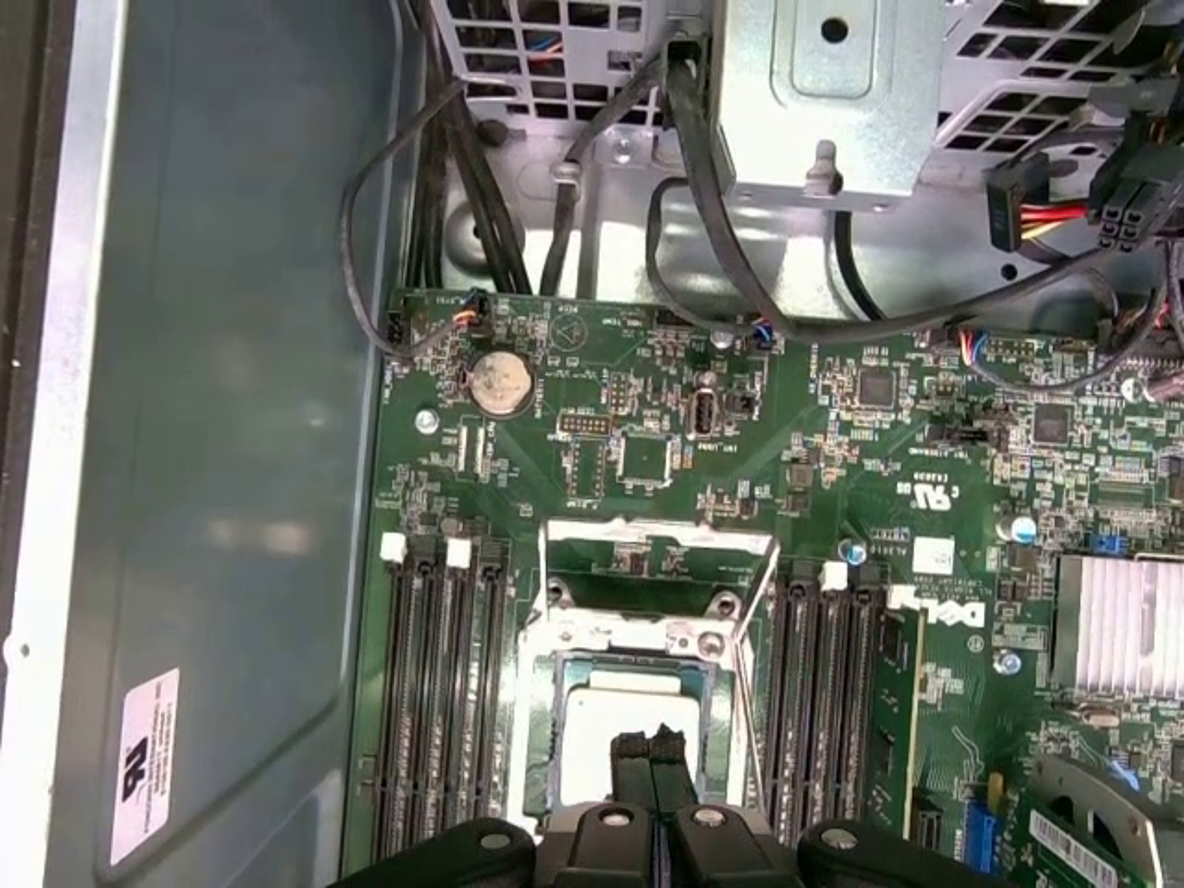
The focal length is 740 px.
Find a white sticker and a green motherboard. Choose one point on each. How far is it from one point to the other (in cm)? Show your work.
White sticker: pixel (150, 703), depth ≈ 13.1 cm
Green motherboard: pixel (857, 507), depth ≈ 23.9 cm
Difference in the image plane ≈ 16.9 cm
Depth difference = 23.9 - 13.1 = 10.8 cm
Straight-line distance = √(difference in the image plane² + depth difference²) = √(16.9² + 10.8²) = 20.1 cm
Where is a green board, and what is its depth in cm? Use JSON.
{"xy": [833, 448], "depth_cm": 23.9}
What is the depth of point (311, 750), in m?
0.210
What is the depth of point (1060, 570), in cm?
23.6
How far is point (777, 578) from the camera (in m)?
0.238
